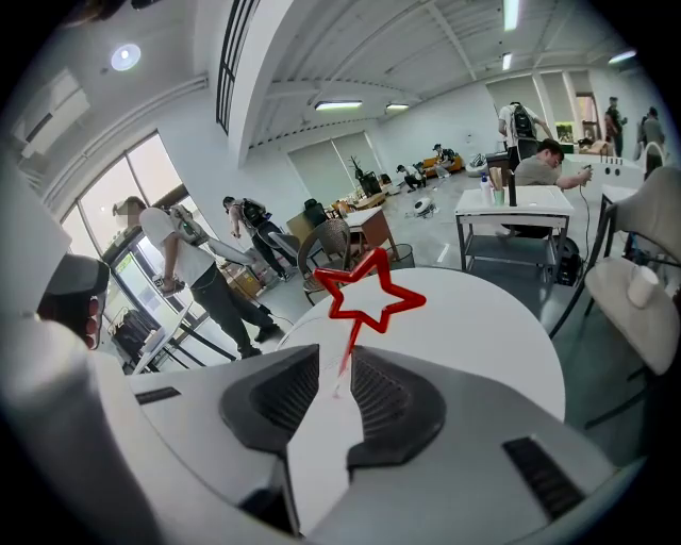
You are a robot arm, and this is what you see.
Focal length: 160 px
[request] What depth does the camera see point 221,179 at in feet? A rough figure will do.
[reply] 9 feet.
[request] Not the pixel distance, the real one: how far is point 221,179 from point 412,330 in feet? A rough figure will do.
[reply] 14 feet.
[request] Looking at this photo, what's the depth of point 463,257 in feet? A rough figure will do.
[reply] 3 feet.
